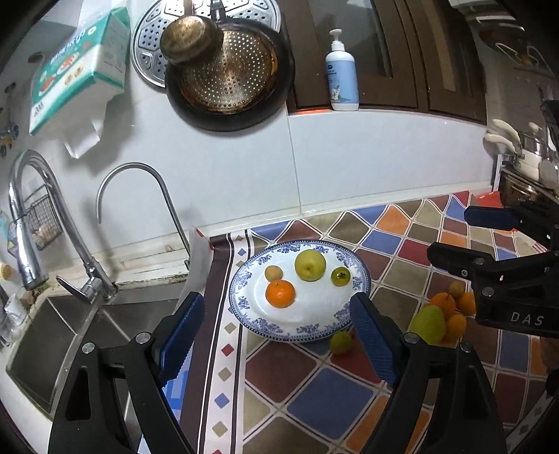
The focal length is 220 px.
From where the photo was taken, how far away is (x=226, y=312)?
12.19 inches

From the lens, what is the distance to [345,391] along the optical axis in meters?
0.179

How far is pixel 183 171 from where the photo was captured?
38.2cm

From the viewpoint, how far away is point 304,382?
0.199m

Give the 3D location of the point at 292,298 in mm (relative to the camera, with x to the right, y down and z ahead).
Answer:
(21, 86, 293)

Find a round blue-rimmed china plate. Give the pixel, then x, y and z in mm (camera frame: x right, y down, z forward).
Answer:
(245, 279), at (-54, 71, 355)

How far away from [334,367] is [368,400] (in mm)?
59

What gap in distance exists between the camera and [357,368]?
200 mm

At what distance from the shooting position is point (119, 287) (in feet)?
1.373

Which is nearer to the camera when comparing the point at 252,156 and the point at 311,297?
the point at 311,297

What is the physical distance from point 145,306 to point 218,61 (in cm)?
47.5

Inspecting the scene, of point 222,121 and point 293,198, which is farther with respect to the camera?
point 293,198

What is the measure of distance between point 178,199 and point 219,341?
11.60 inches

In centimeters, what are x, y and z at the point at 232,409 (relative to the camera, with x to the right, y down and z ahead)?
(-5.0, 19.1, 17.8)

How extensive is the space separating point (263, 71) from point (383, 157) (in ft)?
0.996

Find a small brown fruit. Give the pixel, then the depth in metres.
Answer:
(273, 272), 0.345 metres

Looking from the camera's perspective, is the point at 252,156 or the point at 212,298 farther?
the point at 252,156

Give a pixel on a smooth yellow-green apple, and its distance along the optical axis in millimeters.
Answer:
(310, 264), 318 millimeters

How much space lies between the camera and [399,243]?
1.238 feet

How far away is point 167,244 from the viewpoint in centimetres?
44.9
